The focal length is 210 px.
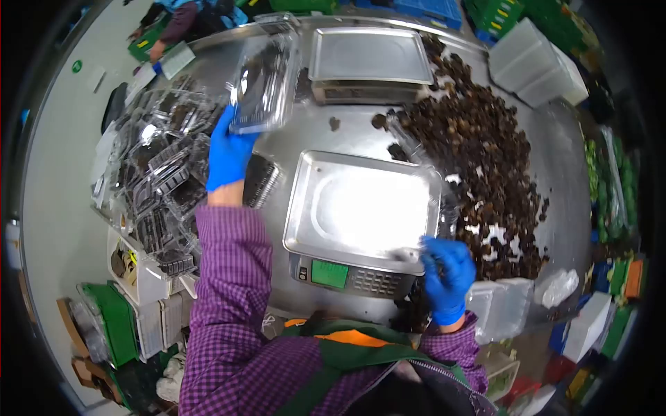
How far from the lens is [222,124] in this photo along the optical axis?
0.981 feet

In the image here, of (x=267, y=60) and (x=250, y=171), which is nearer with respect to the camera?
(x=267, y=60)

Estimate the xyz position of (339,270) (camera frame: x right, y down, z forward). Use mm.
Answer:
(22, 157, 498)

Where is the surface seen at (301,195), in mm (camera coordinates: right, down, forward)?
(-65, -21, 476)

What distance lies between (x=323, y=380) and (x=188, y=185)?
2.123 ft

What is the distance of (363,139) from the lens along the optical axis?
58.2 cm

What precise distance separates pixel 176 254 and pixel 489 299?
972 millimetres

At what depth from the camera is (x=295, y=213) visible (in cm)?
47.3

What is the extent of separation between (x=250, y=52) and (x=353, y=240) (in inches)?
17.71

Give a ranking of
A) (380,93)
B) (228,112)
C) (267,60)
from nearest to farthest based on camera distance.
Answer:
(267,60) → (228,112) → (380,93)

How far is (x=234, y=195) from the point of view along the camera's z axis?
32.6 cm

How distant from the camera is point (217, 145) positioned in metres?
0.300

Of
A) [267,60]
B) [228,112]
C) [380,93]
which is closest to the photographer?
[267,60]

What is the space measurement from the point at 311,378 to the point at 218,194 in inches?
11.60

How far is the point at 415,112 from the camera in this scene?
1.773 ft

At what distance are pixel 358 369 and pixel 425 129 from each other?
1.926 ft

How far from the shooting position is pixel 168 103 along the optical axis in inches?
23.28

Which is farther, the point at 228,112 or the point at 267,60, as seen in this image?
the point at 228,112

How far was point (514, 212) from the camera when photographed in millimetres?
477

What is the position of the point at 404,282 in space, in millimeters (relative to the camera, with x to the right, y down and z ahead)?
(179, 188, 470)

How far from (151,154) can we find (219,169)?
538mm

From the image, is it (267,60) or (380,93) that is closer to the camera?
(267,60)

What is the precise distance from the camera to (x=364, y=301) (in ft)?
1.773
